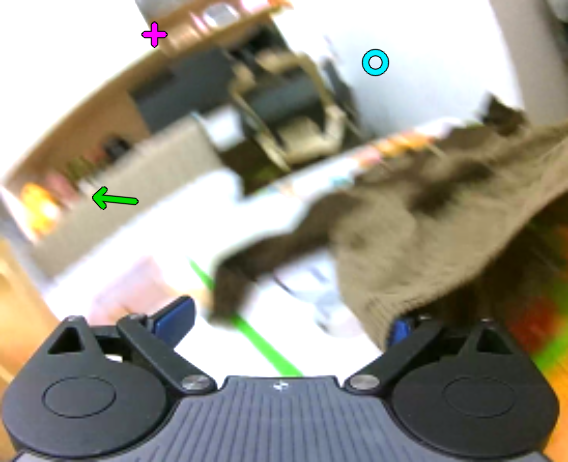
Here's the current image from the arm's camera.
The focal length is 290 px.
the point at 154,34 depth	1.31 m
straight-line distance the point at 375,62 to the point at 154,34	1.28 m
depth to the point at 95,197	1.38 m
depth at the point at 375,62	1.22 m
